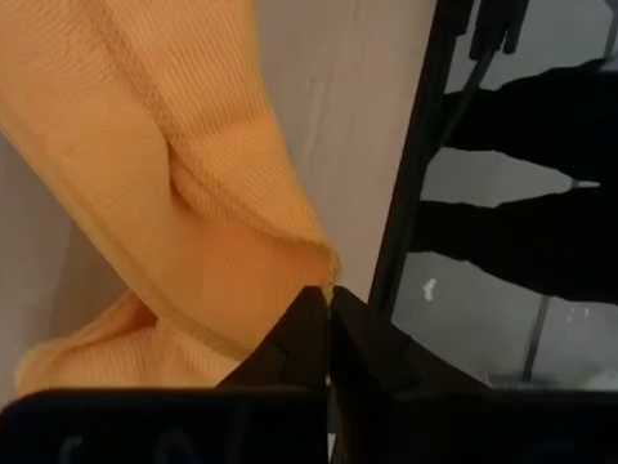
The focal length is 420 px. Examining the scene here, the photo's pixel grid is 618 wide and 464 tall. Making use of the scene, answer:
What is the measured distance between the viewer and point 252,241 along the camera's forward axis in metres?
0.157

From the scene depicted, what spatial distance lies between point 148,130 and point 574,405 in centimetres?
14.1

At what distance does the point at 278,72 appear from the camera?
0.184 metres

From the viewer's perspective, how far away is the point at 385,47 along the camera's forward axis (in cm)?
21.5

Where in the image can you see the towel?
[309, 263]

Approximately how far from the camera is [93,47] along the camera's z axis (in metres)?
0.131

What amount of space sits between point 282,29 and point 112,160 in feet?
0.318

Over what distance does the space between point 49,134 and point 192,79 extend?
0.161 feet

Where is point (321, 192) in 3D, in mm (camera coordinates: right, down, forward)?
(6, -19, 206)

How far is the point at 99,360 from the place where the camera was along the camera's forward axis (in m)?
0.146

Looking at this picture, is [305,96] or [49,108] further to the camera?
[305,96]

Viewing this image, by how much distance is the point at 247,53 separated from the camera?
152 millimetres

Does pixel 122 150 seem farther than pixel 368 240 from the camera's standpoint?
No

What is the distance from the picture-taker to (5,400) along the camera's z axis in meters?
0.143

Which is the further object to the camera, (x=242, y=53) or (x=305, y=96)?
(x=305, y=96)

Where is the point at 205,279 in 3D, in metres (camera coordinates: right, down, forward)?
(-0.039, 0.018, 0.155)

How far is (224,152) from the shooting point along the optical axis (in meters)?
0.151

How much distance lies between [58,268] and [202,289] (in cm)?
5.3
